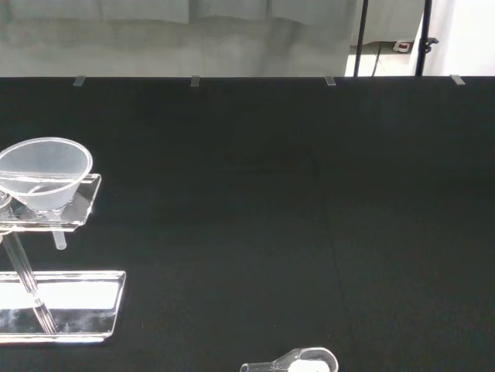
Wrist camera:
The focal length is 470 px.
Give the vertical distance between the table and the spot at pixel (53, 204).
0.189m
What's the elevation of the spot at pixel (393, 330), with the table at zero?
0.000m
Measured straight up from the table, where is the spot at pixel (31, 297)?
0.019m
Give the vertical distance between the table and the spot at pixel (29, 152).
0.217m
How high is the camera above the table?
0.497m
